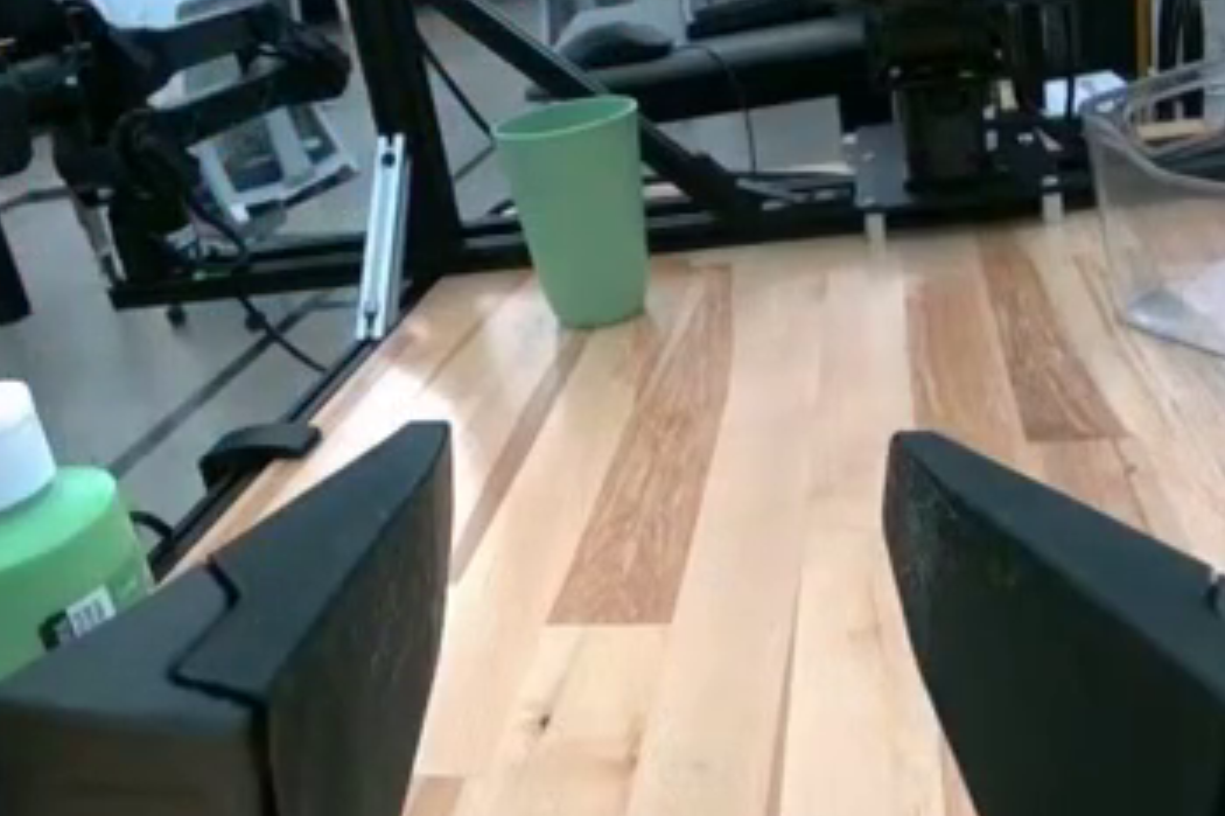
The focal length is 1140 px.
- The green cup less wide than 30mm? True or false?
= False.
- How long is the green cup please in millimetres? Digits only.
= 137
- Depth check: which is nearer the camera, the bigger green bottle or the green cup?
= bigger green bottle
